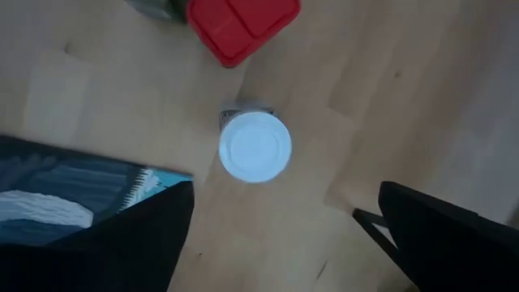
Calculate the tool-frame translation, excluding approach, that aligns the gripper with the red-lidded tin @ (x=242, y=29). 2.3cm left and 6.7cm up
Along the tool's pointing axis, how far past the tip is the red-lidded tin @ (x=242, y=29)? 8.3cm
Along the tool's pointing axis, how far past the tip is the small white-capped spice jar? 5.2cm
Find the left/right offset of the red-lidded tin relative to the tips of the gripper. 2.3cm left
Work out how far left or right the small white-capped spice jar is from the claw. 1.4cm left
